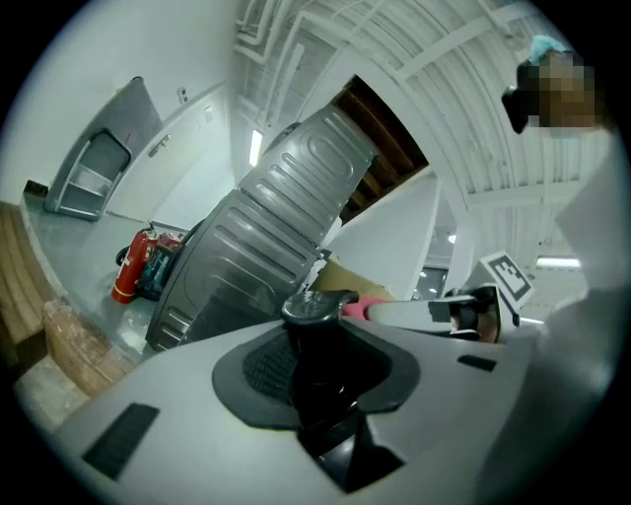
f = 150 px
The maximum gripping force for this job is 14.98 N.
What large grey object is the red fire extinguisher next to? The ribbed grey plastic panels
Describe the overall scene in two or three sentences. A fisheye camera looks out over a pale gripper body into an indoor space with white walls and a white ceiling with exposed beams and pipes. Large grey ribbed plastic panels stand in the middle, with a red cylinder and other items on the floor to the left. A person with a blurred face is at the upper right.
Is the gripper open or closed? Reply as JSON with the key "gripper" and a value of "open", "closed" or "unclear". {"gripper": "unclear"}
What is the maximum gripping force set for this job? 14.98 N
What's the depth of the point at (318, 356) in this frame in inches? 3.6 inches.
